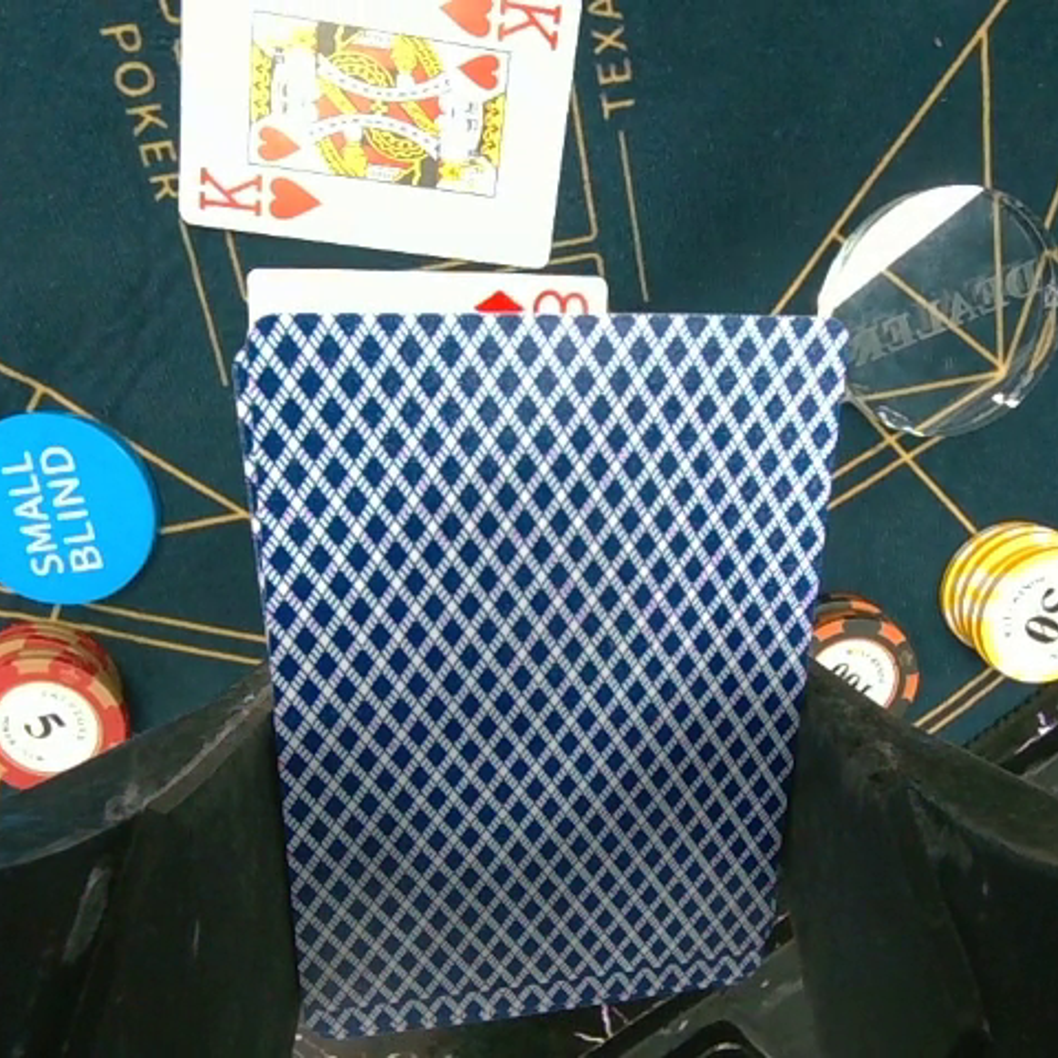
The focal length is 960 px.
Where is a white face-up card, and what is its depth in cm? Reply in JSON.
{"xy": [373, 109], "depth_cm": 22.0}
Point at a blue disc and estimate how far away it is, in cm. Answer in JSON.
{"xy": [49, 486], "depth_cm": 23.5}
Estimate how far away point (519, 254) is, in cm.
23.5
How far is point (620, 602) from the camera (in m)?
0.11
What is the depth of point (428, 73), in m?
0.22
